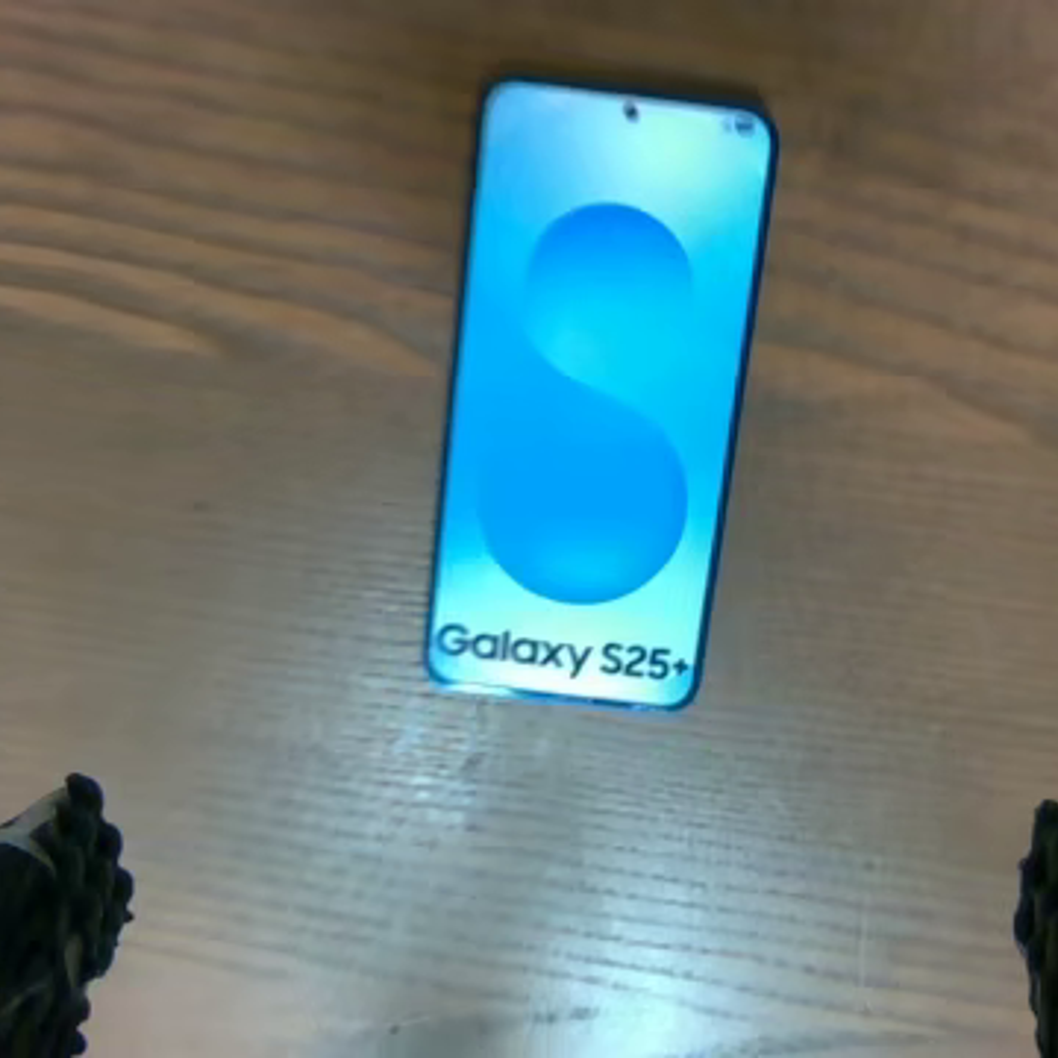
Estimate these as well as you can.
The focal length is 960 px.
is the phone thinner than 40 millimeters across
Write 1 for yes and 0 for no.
0
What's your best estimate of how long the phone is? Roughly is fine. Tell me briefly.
Around 156 millimeters long.
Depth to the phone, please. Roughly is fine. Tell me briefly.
Its depth is about 237 millimeters.
